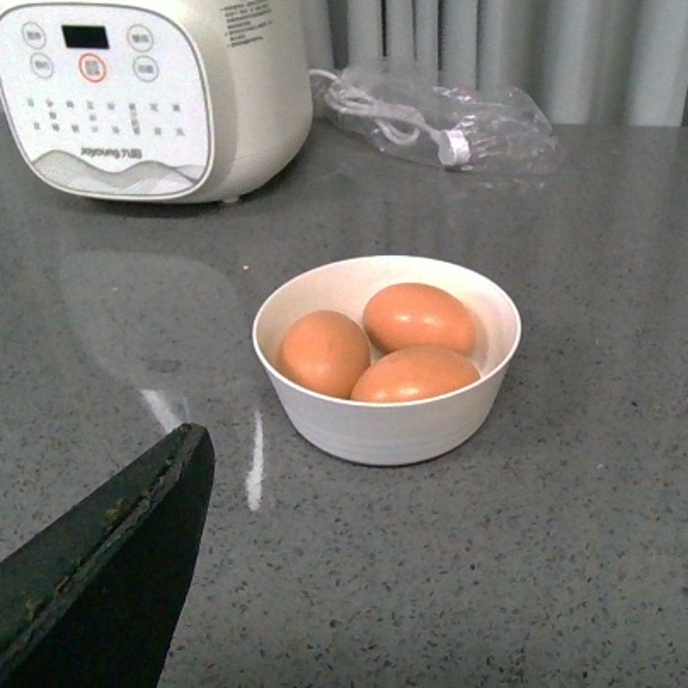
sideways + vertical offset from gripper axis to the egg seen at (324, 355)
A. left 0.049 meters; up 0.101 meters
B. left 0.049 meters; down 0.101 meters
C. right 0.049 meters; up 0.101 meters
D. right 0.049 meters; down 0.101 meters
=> B
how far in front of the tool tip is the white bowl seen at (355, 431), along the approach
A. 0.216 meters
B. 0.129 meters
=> B
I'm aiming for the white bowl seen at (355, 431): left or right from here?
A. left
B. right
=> A
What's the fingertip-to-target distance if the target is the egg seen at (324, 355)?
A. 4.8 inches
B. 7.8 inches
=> B
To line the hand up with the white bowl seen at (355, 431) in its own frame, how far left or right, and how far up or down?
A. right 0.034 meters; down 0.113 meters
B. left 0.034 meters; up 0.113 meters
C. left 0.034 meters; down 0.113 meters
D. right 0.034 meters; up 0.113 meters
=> C
